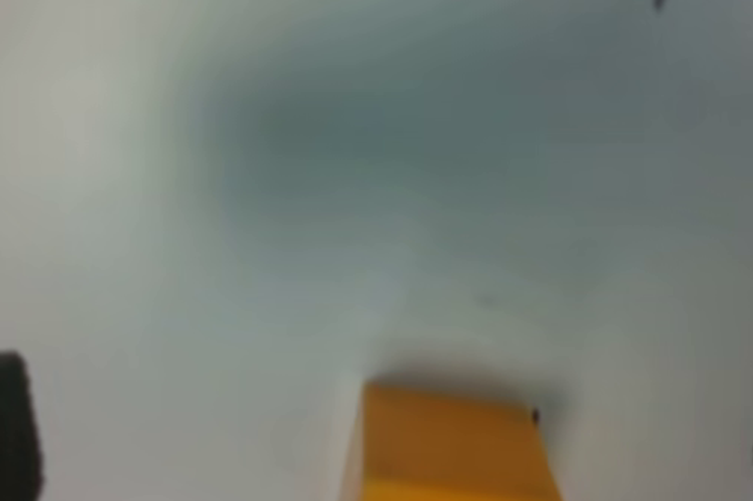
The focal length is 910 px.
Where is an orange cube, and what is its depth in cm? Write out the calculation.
Position in the image: (453, 462)
Edge pixels: (362, 448), (545, 448)
Span in pixels = 545 − 362 = 183 px
Actual span ≈ 4.0 cm
Distance = focal length × actual span / span in pixels = 910 × 4.0 / 183 = 19.9 cm
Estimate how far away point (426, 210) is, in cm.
19.1
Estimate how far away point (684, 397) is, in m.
0.198
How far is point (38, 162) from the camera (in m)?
0.192
